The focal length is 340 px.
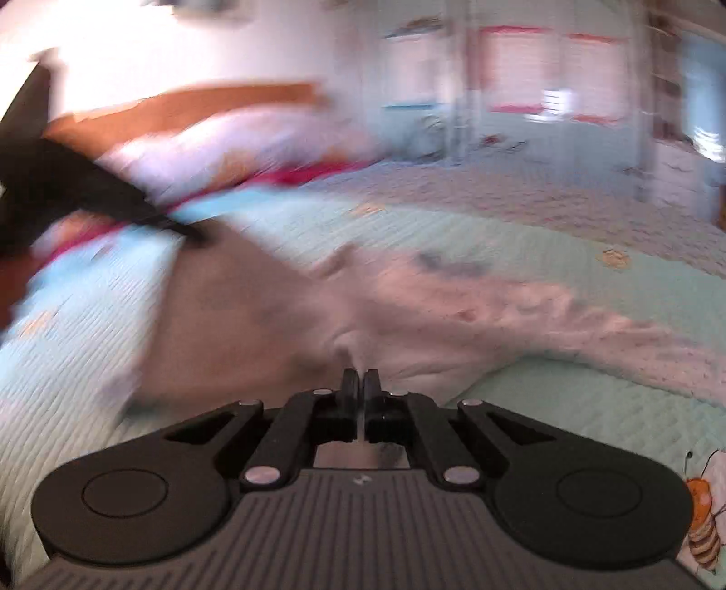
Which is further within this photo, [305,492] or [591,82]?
[591,82]

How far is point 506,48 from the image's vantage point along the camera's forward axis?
5.575 ft

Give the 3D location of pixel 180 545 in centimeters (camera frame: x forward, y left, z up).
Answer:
(3.4, 2.7, -3.6)

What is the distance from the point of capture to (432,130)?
84.62 inches

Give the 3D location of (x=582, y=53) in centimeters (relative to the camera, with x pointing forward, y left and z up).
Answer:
(145.0, -144.6, 162.9)

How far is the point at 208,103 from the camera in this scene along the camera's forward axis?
1.26m

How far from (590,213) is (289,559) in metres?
0.89

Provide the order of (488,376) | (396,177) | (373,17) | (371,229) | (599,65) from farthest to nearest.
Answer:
(373,17) > (599,65) > (396,177) > (371,229) > (488,376)

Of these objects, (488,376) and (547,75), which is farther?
(547,75)

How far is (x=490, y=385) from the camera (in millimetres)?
250

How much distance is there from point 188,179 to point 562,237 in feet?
3.33

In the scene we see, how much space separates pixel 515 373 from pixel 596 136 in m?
2.27

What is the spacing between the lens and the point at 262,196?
1.08 meters

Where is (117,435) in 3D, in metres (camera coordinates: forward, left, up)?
(0.235, 0.231, -0.128)

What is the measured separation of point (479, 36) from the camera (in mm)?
1745

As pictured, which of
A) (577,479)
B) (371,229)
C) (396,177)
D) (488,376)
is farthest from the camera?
(396,177)

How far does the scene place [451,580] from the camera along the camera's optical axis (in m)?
0.03

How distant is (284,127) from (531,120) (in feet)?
5.42

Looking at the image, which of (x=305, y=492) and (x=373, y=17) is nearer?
(x=305, y=492)

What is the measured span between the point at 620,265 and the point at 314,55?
2.24m

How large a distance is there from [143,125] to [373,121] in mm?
1725

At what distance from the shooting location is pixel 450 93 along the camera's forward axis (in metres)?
1.96

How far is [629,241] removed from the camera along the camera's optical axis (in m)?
0.51
